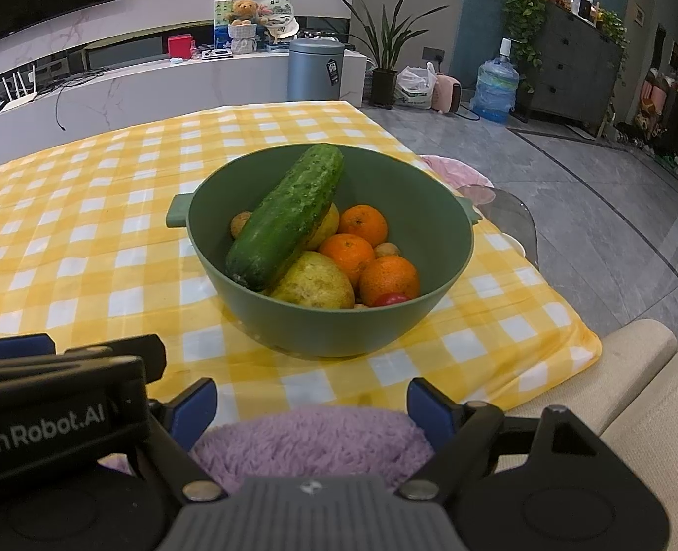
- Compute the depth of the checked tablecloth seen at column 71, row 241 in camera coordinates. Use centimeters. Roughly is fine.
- 30 cm
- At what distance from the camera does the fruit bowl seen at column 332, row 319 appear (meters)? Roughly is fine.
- 0.18 m
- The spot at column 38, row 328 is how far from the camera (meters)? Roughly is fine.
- 0.23 m
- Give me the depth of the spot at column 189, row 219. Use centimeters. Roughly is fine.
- 22 cm
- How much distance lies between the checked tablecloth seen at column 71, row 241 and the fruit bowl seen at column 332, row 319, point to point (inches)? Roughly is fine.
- 12 in
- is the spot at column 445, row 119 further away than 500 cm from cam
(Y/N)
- N
